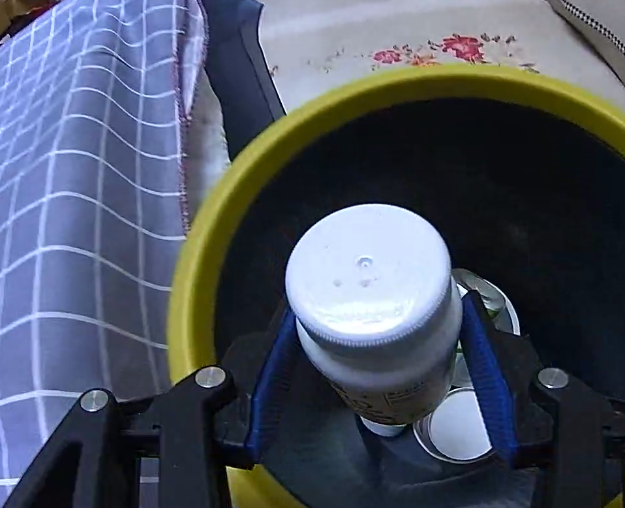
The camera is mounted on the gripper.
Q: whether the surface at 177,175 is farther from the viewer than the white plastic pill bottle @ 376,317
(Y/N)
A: Y
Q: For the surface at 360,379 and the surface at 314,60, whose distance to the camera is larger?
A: The surface at 314,60
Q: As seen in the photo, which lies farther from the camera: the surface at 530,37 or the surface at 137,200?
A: The surface at 530,37
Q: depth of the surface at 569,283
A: 21.1 cm
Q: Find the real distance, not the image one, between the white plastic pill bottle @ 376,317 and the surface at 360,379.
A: 2.2 cm
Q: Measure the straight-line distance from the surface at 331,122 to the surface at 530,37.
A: 106.1 cm
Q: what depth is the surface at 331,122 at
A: 19.7 cm
